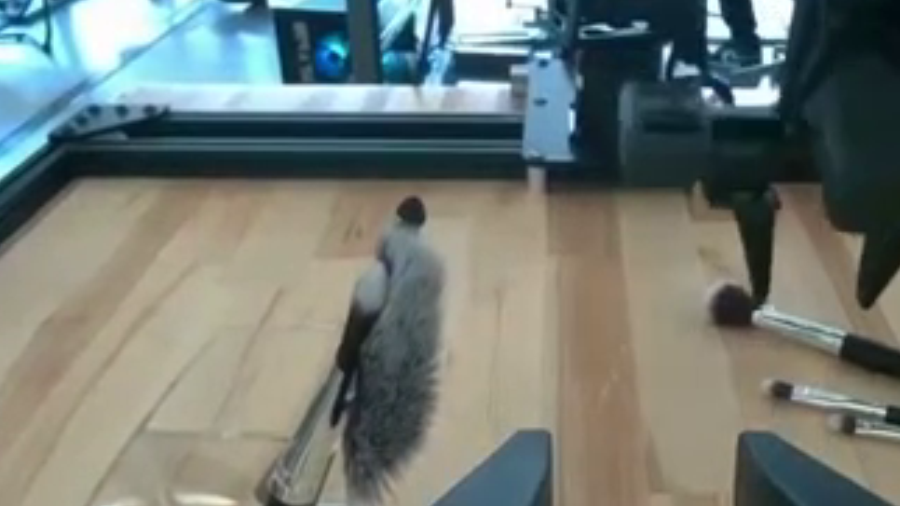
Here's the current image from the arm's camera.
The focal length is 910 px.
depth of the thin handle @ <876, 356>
41.4 centimetres
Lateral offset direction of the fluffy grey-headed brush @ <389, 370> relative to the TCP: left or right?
Left
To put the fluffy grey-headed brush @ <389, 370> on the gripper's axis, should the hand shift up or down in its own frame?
Down
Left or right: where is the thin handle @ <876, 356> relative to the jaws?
Right
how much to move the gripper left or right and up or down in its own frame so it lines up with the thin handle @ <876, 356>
13.0 centimetres right and 10.2 centimetres down
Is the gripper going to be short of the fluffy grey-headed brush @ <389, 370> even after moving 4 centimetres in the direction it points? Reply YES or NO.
YES
